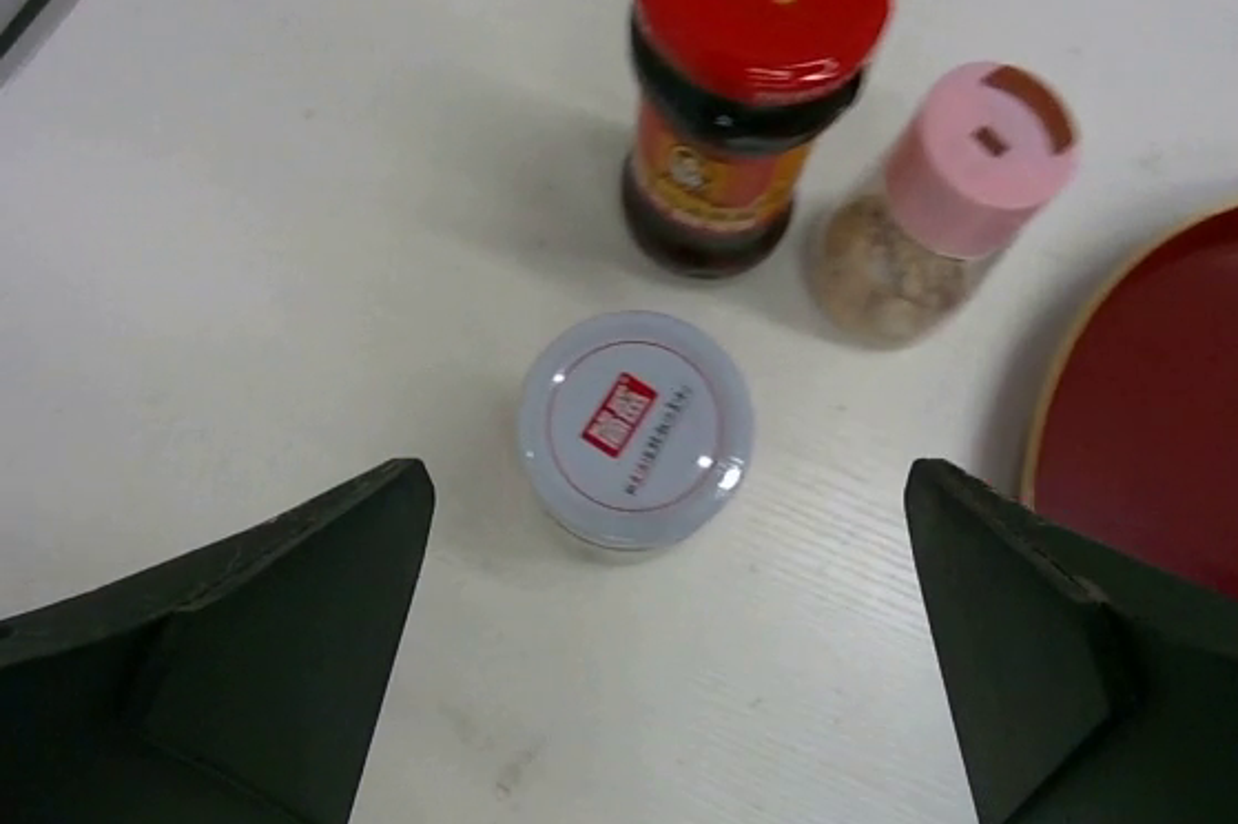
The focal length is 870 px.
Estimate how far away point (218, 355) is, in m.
0.307
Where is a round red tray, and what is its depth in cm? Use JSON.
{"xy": [1228, 417], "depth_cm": 34.0}
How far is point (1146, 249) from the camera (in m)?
0.327
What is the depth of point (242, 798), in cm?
9.0
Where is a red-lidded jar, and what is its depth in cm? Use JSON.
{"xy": [760, 16], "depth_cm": 20.8}
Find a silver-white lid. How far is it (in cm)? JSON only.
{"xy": [636, 406], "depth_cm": 22.1}
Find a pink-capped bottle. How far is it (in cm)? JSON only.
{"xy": [986, 149], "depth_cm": 23.8}
